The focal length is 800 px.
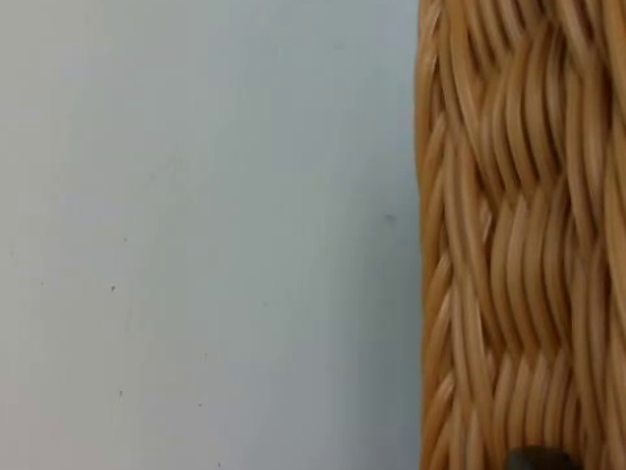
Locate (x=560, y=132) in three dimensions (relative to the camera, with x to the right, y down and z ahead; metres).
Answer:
(0.039, -0.016, 0.128)

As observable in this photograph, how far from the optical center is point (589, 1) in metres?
0.118

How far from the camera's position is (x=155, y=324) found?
0.249 m

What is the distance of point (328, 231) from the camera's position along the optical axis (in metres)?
0.303

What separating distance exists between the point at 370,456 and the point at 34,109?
17.2 cm

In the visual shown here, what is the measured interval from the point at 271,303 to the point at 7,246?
0.094m

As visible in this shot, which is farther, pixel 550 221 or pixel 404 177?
pixel 404 177

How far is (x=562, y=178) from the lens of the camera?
12.8 cm

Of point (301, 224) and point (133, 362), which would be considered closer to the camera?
point (133, 362)

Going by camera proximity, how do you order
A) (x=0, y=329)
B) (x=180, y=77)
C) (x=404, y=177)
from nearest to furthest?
(x=0, y=329), (x=180, y=77), (x=404, y=177)

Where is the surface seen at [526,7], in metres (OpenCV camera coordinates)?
(0.035, -0.037, 0.136)

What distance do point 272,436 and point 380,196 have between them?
0.107m

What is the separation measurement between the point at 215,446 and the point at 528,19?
17.3cm

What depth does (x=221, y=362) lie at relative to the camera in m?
0.263

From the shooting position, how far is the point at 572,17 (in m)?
0.120

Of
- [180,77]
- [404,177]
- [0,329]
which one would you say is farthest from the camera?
[404,177]

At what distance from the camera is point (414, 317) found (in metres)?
0.331

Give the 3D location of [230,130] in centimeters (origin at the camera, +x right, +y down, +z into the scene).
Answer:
(-2.8, -3.6, 27.8)

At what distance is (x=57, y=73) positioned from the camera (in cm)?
23.8

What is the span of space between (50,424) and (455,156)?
143 millimetres

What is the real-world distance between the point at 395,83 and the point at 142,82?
4.81 inches

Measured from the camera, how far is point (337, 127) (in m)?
0.313
